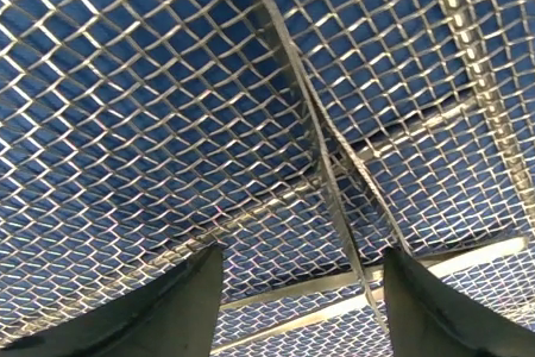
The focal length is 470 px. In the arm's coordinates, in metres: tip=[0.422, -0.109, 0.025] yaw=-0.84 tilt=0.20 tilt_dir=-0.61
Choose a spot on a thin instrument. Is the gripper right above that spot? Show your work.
Thin instrument: at (325, 158)
Where the gripper would land: (301, 238)
Offset right in the picture ≈ 0.006 m
Offset up in the picture ≈ 0.039 m
Picture right, in the arm's axes = (cos(yaw), sin(yaw)) = (cos(-0.84), sin(-0.84)) = (0.667, -0.745)
Picture up, in the arm's axes = (-sin(yaw), cos(yaw)) = (0.745, 0.667)
Move = offset right · picture right + offset up · picture up = 0.006 · (0.667, -0.745) + 0.039 · (0.745, 0.667) = (0.033, 0.022) m
New position = tip + move = (0.422, -0.109) + (0.033, 0.022) = (0.455, -0.087) m
Distance to move = √(0.033² + 0.022²) = 0.040 m
Lined up (within 0.02 m)? 0.040 ≥ 0.02, so no
